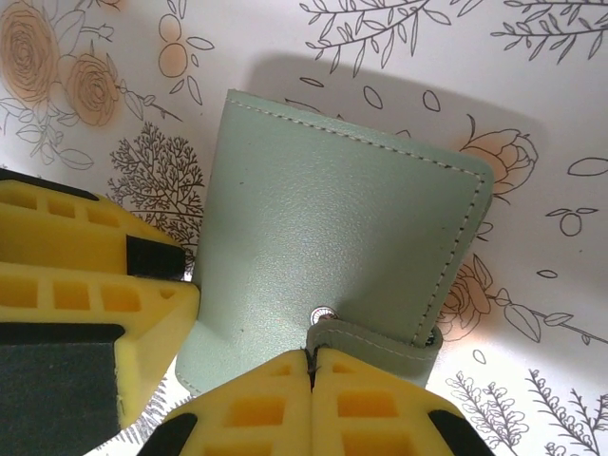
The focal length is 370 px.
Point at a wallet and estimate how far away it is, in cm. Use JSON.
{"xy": [340, 225], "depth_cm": 9.5}
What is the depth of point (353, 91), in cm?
10.4
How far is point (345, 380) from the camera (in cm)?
7.3
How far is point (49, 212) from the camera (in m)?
0.116
